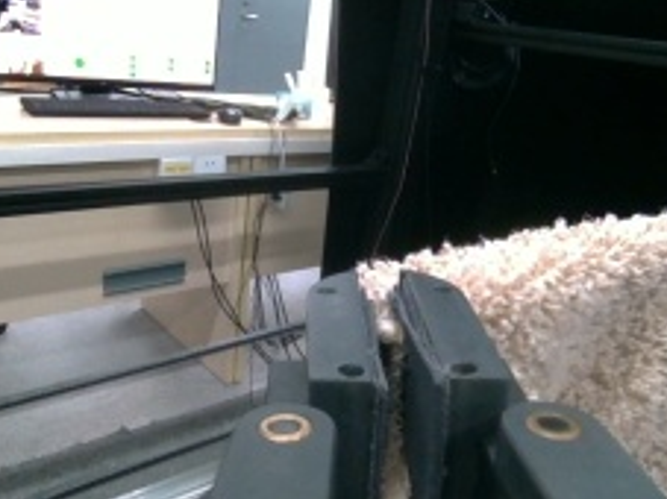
Please report the distance between the lens and the point at (189, 215).
=> Approx. 1.57 meters
How far does the point at (595, 80) lie from the point of view of this shot?
=> Approx. 1.26 meters
Which of the point at (95, 201) and the point at (380, 162) is at the greater distance from the camera?
=> The point at (380, 162)
the camera and the point at (621, 198) less than 3.1 meters apart? Write 1 for yes and 0 for no.
=> 1
how about the point at (662, 239), is it farther than 0.08 meters from the camera
Write 1 for yes and 0 for no.
=> 1
What is the distance between the camera and the point at (354, 98)?
=> Approx. 1.38 meters
